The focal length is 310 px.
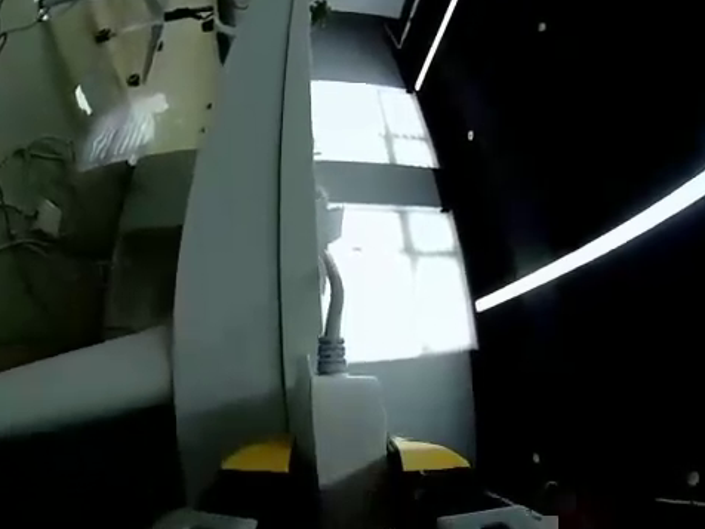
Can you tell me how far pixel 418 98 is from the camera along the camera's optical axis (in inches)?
162.99

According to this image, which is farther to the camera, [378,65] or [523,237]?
[378,65]

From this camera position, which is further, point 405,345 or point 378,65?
point 378,65

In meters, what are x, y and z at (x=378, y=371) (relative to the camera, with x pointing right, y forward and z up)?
(0.230, 2.571, -0.917)

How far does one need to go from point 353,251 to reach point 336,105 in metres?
2.205

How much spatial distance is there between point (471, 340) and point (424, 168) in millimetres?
2058

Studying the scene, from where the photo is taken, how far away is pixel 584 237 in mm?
1881

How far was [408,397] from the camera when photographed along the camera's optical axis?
99.05 inches

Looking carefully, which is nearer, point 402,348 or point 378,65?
point 402,348

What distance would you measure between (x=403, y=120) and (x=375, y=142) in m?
0.709

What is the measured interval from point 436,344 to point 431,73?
3720 mm

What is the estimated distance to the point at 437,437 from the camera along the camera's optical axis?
7.931 feet

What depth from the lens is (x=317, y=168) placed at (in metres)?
3.263

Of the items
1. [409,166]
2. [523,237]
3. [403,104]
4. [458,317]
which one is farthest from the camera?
[403,104]

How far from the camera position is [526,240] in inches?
98.95

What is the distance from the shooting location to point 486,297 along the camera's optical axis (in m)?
2.869

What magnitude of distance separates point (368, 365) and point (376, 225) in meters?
1.389

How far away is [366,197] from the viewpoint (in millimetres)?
3226

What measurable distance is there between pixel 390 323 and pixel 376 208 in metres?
1.217

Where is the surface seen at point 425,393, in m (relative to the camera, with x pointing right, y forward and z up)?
(0.669, 2.558, -1.137)

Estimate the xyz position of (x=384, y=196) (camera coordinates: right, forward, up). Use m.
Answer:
(0.343, 3.282, 0.735)

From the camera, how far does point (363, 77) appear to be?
419.2 centimetres

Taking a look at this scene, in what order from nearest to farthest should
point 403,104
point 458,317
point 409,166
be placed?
point 458,317 < point 409,166 < point 403,104
